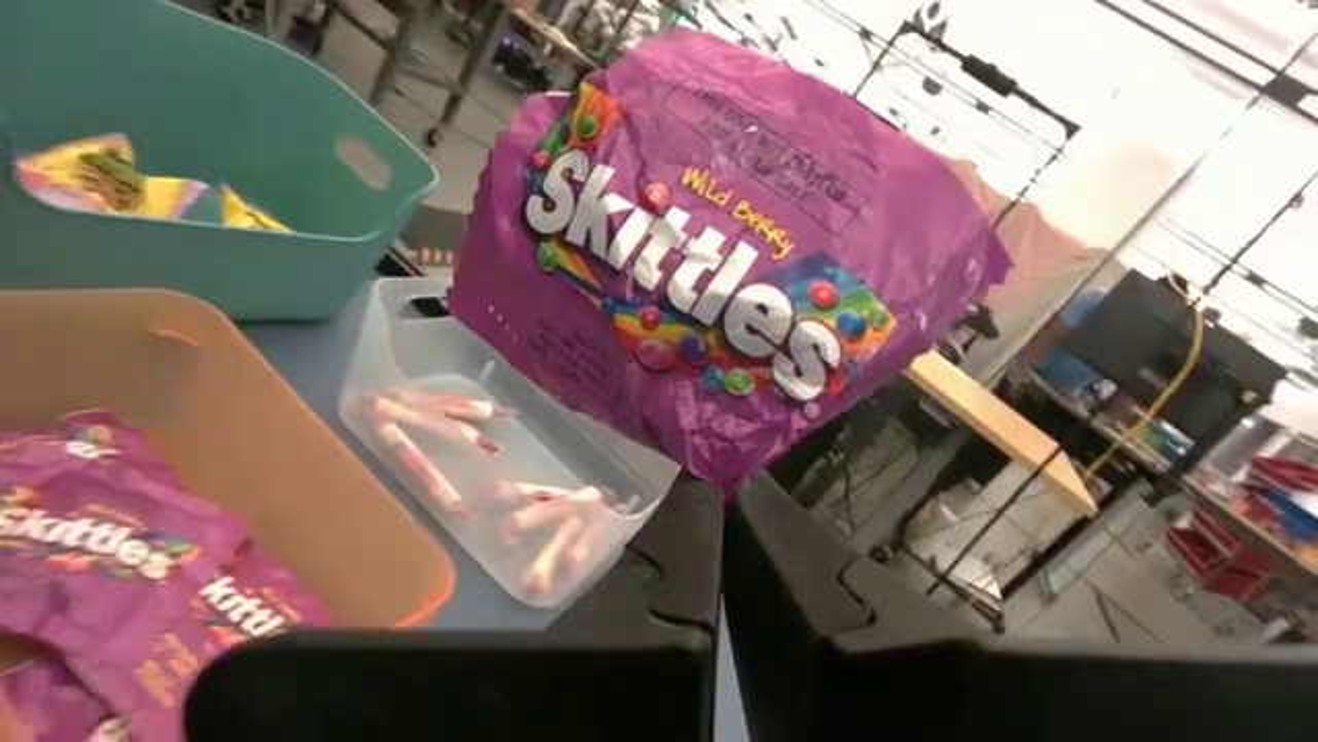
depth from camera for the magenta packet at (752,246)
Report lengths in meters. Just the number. 0.101
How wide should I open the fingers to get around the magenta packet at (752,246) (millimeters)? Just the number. 74
